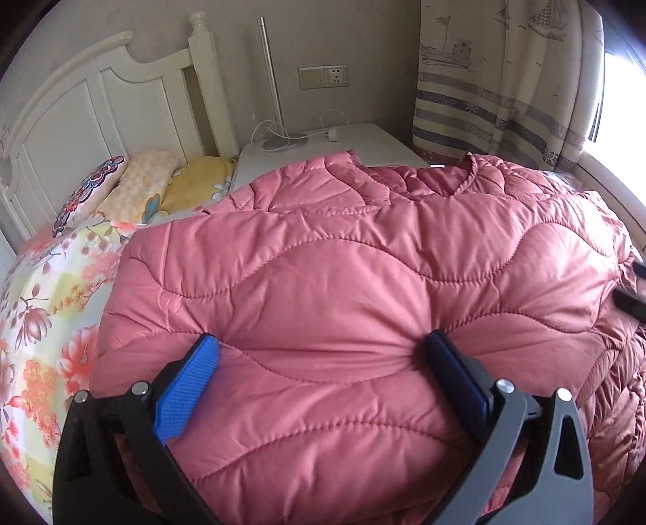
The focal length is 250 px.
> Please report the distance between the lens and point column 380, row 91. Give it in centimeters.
about 77.3 centimeters
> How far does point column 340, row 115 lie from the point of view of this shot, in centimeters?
about 82.9 centimeters
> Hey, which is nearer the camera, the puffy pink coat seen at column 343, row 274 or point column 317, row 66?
the puffy pink coat seen at column 343, row 274
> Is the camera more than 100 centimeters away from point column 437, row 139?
no
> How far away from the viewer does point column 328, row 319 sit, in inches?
about 4.1 inches
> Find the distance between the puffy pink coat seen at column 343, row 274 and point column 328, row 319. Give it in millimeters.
about 22 millimeters
